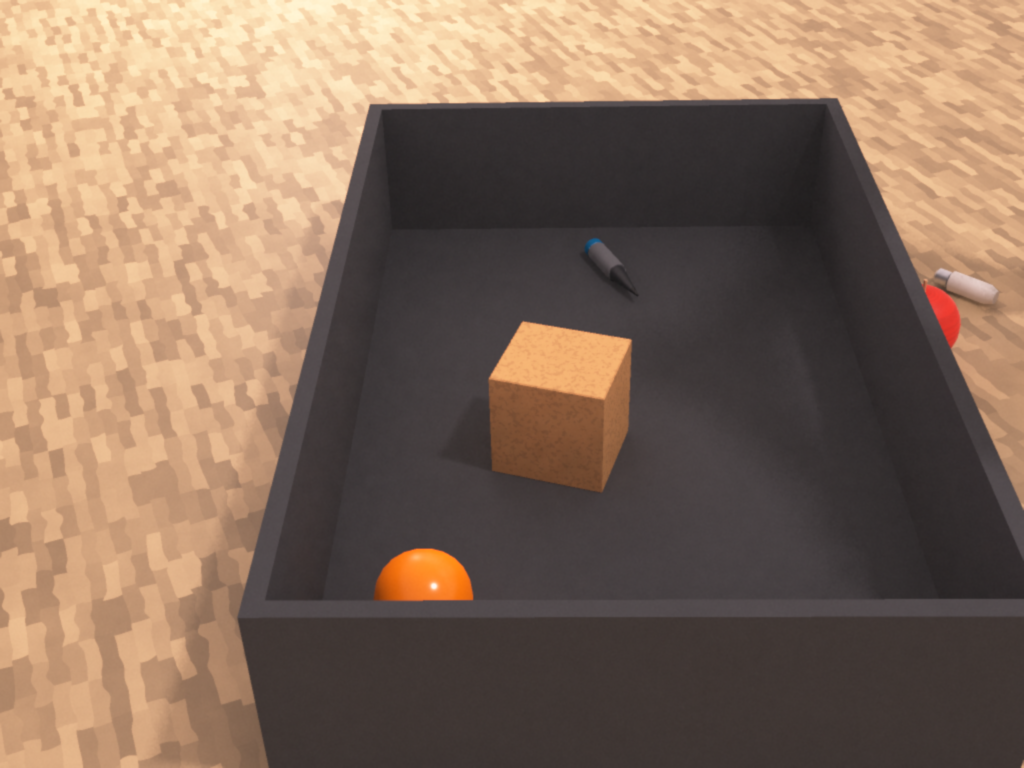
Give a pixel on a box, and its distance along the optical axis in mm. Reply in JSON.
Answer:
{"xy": [560, 405], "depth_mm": 837}

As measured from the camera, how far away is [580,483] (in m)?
0.870

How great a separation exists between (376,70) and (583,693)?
0.989 metres

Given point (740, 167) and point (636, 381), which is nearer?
point (636, 381)

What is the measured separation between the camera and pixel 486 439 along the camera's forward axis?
91.9 cm

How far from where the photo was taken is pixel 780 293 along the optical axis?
3.501ft

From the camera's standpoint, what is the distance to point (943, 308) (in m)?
0.954

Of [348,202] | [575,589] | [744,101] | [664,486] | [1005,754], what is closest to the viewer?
[1005,754]

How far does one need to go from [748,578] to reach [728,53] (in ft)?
2.825

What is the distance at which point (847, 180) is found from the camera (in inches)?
39.95

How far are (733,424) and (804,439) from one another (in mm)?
51

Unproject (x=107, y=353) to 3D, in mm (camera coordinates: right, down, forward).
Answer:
(-321, -24, 1023)

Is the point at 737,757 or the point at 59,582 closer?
the point at 737,757

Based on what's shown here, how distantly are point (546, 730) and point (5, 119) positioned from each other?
102.4 centimetres

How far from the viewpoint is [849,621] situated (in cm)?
61.8

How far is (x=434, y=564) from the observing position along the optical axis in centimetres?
73.1

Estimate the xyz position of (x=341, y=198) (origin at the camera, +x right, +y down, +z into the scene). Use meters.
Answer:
(-0.162, -0.176, 1.225)

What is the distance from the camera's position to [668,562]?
2.673ft
